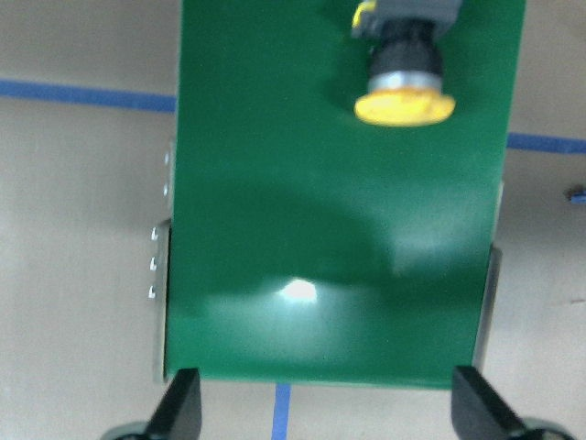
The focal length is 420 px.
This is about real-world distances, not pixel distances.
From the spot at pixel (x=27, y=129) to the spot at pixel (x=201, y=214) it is 0.139 meters.
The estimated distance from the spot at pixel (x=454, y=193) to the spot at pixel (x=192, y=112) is 0.124 meters.
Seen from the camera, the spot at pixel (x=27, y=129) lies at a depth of 0.249 meters.
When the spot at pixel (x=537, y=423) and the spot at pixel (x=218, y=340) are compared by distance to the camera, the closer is the spot at pixel (x=218, y=340).
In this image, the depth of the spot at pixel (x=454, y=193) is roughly 0.197 meters.
